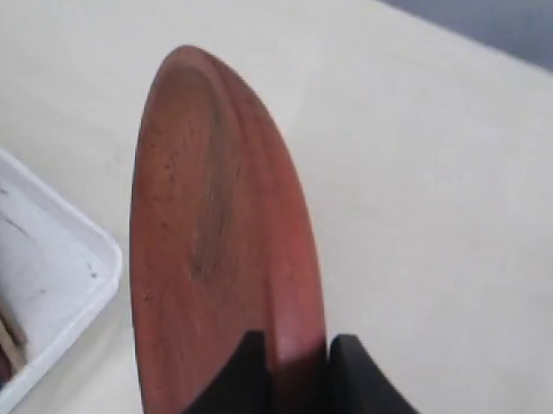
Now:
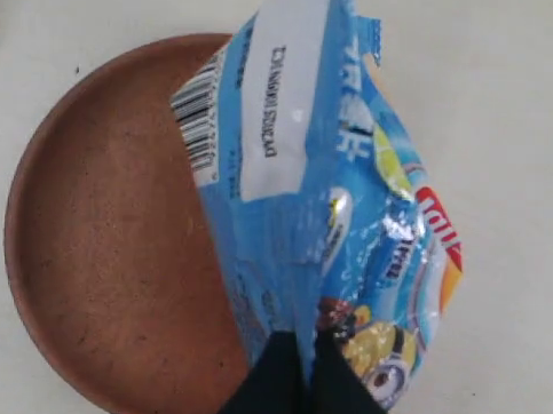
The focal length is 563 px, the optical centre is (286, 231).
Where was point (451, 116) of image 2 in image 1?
[418, 295]
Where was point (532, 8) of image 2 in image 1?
[461, 233]
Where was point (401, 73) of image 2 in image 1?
[385, 273]
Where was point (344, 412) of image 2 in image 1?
on the gripper
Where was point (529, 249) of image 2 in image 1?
[480, 376]
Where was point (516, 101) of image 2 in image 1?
[458, 285]
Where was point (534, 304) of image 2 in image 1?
[488, 413]
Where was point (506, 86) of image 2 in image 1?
[451, 277]
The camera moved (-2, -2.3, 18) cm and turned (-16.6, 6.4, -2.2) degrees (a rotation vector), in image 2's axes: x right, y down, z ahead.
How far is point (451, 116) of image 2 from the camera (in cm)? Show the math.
Match in image 1: (418, 295)
Lens distortion: small
With the camera's turn undone = (418, 295) rotated by (16.6, -6.4, 2.2) degrees = (354, 135)
Shift in x = 354 - 451 = -97 px
Pixels from centre = 354 - 286 = 68 px
Depth = (focal length × move right - pixels from centre × move ahead) / shift = (563 × (-2) - 68 × 18) / (-97) = (-1126 - 1224) / (-97) = -2350 / (-97) = 24.2 cm
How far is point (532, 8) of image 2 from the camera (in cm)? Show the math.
Match in image 1: (461, 233)
Lens distortion: small
With the camera's turn undone = (461, 233) rotated by (16.6, -6.4, 2.2) degrees = (402, 73)
Shift in x = 402 - 532 = -130 px
Pixels from centre = 402 - 286 = 116 px
Depth = (focal length × move right - pixels from centre × move ahead) / shift = (563 × (-2) - 116 × 18) / (-130) = (-1126 - 2088) / (-130) = -3214 / (-130) = 24.7 cm
